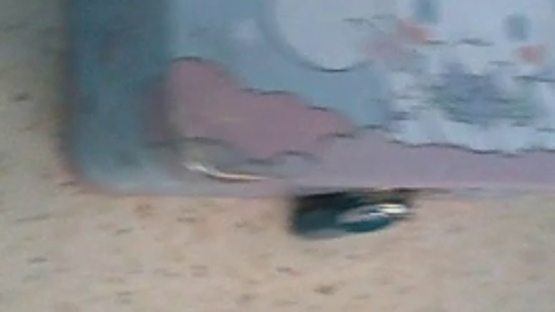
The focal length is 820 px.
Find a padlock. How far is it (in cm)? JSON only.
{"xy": [351, 213], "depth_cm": 24.5}
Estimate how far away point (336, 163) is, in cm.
18.8
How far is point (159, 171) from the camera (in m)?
0.18
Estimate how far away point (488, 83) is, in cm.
22.3
